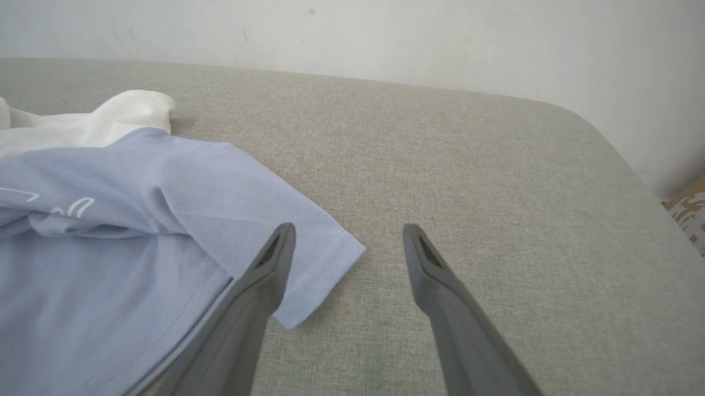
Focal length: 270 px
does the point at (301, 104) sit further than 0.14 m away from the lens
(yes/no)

yes

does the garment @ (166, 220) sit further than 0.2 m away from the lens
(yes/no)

no

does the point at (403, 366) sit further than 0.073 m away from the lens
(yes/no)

yes

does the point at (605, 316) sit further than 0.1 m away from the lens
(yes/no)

yes

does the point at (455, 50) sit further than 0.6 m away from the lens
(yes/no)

no

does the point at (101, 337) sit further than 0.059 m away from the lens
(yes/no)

yes

